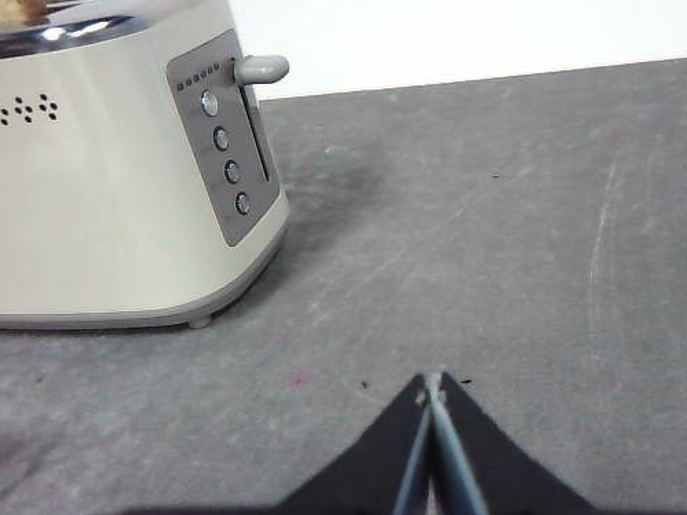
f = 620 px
> What left/right and up/down correction puts the bread located at <13, 3> dead ahead of the jaws?
1) 0.219 metres right; 0.085 metres up
2) 0.219 metres right; 0.085 metres down
3) 0.219 metres left; 0.085 metres down
4) 0.219 metres left; 0.085 metres up
4
> left or right of the jaws: the button located at <208, 99>
1) left
2) right
1
> Checking: how far is the bread located at <13, 3> from my camera right now?
1) 0.323 metres
2) 0.210 metres
1
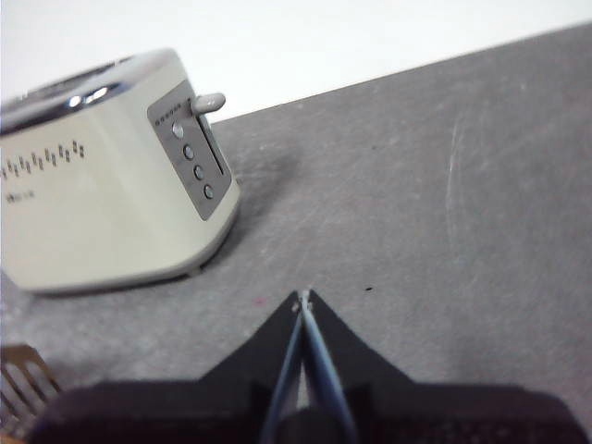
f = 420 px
> What left/right and up/down correction puts the button located at <178, 129> dead ahead of the jaws?
1) 0.109 metres right; 0.015 metres up
2) 0.109 metres left; 0.015 metres up
2
> left or right of the jaws: the cream boxy toaster located at <120, 189>
1) left
2) right
1
> Checking: how far is the cream boxy toaster located at <120, 189> from my camera right now?
1) 0.336 metres
2) 0.186 metres
1
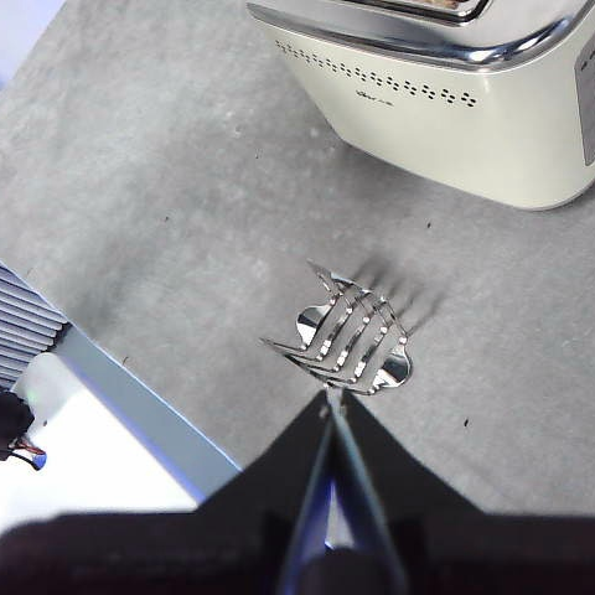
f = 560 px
> What left/right and up/down correction puts the toaster located at <502, 99> dead ahead of the jaws?
1) 0.090 metres right; 0.061 metres up
2) 0.090 metres left; 0.061 metres down
3) 0.090 metres right; 0.061 metres down
4) 0.090 metres left; 0.061 metres up
1
> Checking: how far is the toaster located at <502, 99> from my camera right now?
1) 0.568 metres
2) 0.304 metres
2
